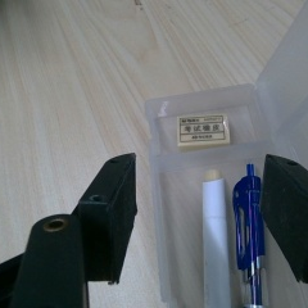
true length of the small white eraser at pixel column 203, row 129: 32 mm
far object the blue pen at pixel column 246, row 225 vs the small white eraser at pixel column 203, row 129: the small white eraser
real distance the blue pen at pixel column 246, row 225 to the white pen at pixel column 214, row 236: 19 mm
